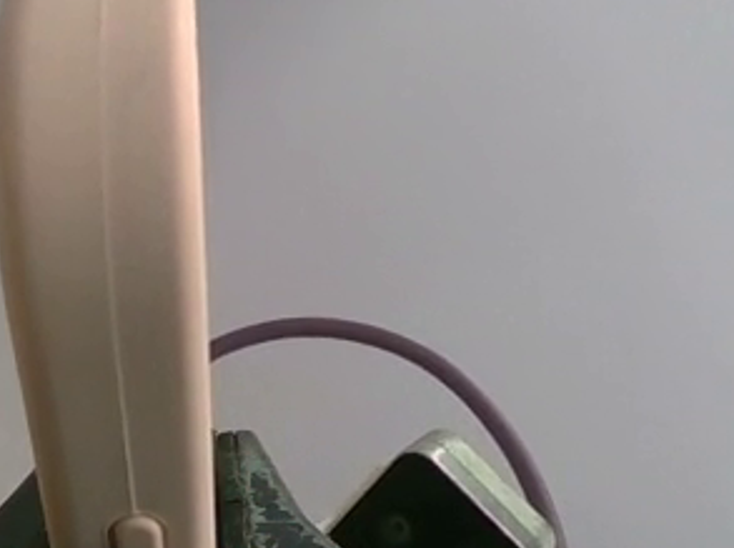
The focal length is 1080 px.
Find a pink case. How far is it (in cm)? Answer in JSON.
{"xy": [108, 211], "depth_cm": 6.9}
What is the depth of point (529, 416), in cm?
78.8
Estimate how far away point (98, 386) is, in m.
0.074
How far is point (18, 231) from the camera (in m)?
0.070
